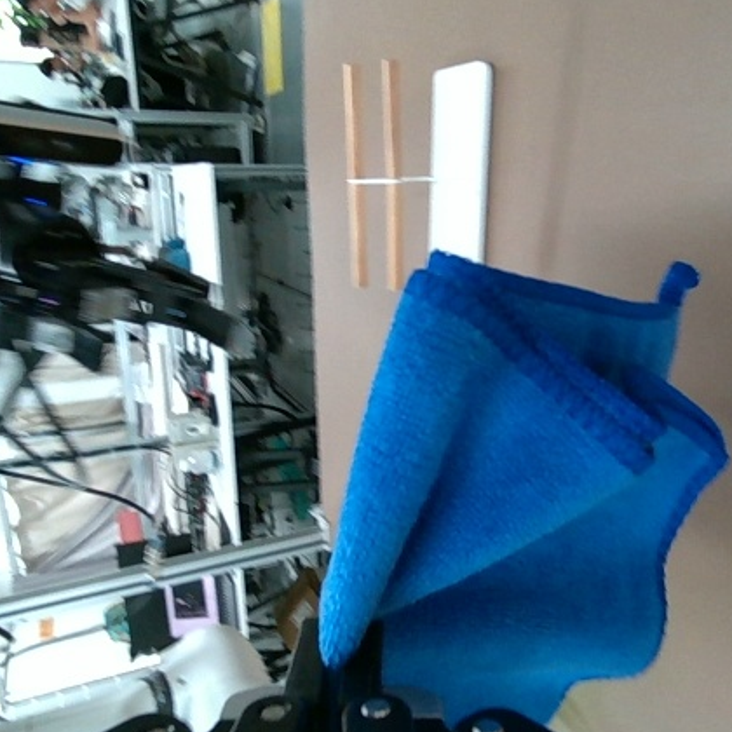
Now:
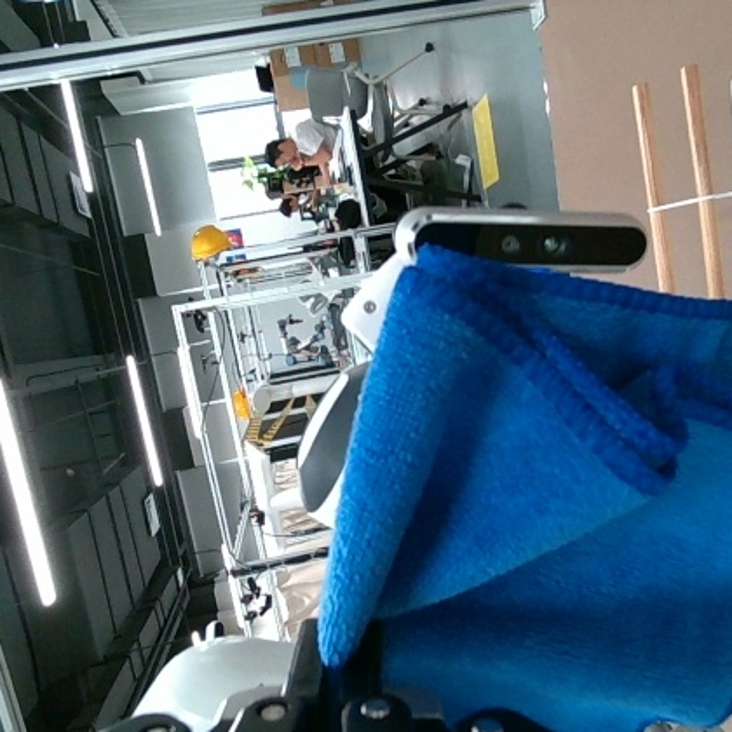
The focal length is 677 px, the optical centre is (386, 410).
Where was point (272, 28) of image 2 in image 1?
out of view
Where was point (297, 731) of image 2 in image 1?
on the gripper
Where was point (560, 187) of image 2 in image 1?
[308, 127]
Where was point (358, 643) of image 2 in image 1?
on the gripper
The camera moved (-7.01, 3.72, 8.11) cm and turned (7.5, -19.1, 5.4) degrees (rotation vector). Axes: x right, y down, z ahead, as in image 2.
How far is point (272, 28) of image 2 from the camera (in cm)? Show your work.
Match in image 1: out of view, so can't triangulate
Depth by eye ≈ 103.3 cm
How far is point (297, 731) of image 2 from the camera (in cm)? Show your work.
Match in image 1: it moves with the camera, so can't triangulate
Depth by eye ≈ 11.1 cm
